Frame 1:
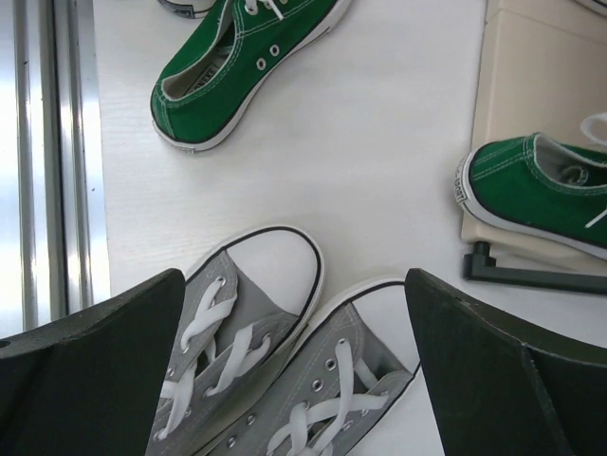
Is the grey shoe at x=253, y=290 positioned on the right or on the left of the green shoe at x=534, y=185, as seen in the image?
Left.
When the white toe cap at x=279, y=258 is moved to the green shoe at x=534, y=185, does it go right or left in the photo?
Right.
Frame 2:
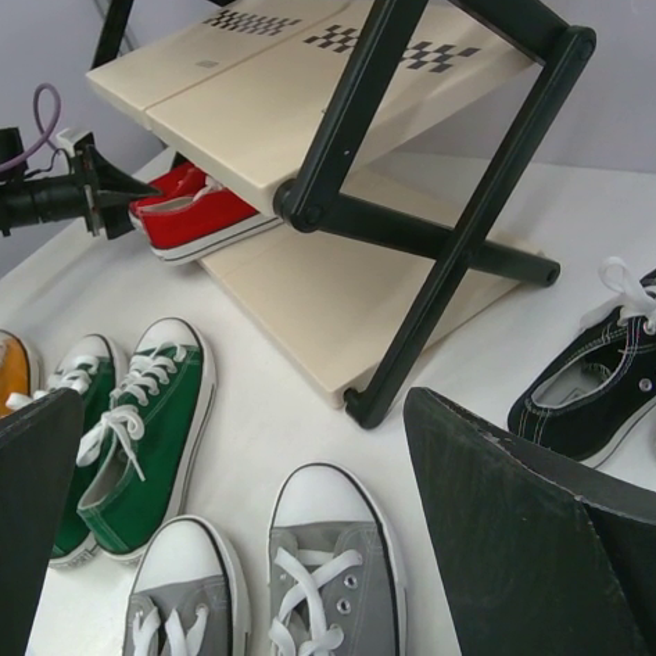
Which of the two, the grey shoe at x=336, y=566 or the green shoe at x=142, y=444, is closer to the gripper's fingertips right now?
The grey shoe.
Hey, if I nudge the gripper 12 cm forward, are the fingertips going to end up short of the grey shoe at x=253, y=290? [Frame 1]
No.
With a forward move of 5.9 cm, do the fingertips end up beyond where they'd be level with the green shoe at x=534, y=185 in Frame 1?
No.
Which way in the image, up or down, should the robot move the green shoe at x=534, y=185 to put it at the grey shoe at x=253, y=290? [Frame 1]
Down.
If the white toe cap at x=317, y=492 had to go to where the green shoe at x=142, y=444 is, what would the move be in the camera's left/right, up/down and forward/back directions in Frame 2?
13.6 cm to the left; 1.9 cm up; 6.7 cm forward.
